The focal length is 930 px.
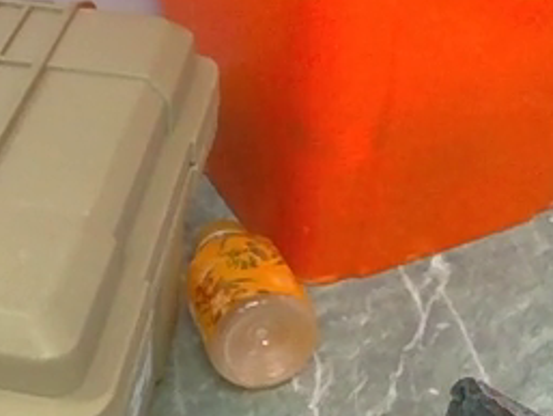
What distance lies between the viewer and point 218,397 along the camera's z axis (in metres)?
0.537

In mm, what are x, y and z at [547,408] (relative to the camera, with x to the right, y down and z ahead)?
(159, 119, 550)

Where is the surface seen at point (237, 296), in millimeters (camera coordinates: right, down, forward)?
(-22, 48, 503)

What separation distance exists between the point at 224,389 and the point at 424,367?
0.404 feet

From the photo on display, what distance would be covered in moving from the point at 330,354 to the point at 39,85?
0.869ft

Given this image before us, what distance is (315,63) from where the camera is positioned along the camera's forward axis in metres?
0.500

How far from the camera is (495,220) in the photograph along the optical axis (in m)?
0.656

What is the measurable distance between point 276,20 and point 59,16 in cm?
13.4

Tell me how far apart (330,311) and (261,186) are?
0.092 meters

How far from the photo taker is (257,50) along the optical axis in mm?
553

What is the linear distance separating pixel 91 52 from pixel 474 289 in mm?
325

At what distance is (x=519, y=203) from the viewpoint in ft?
2.156

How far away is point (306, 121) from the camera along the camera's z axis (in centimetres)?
52.7

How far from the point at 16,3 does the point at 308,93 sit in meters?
0.164

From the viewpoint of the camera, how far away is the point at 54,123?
36.7 centimetres

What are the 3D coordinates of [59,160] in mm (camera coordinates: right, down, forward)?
(-83, -18, 351)

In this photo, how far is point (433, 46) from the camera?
50.8cm

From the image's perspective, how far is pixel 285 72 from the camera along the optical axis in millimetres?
524
